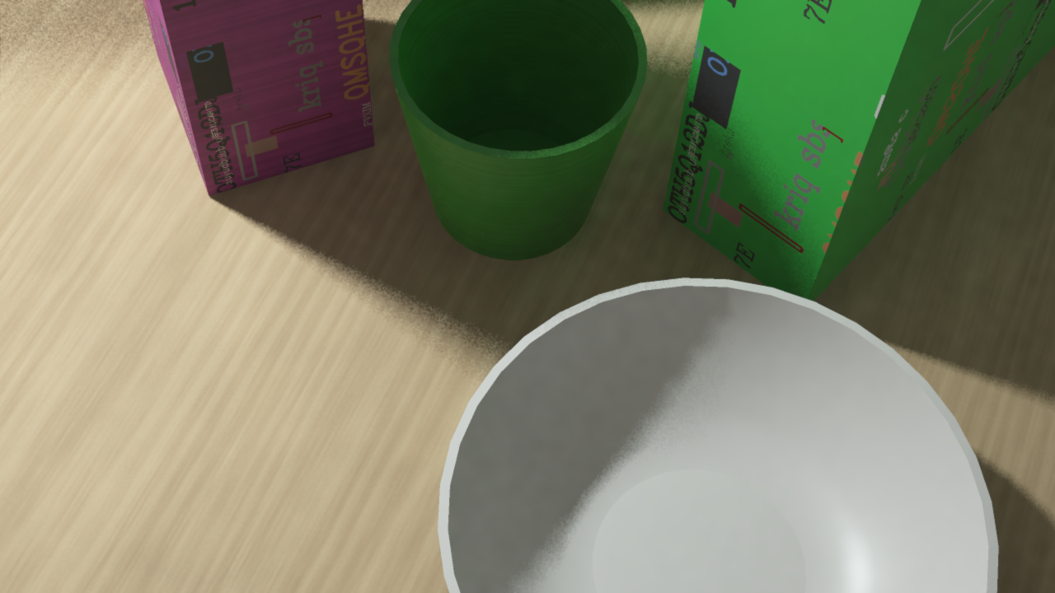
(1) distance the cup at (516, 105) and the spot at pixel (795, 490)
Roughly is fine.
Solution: ~18 cm
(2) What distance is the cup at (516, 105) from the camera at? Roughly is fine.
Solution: ~57 cm
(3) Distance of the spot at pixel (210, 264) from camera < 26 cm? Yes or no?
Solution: no
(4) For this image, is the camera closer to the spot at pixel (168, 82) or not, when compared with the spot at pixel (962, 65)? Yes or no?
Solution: no
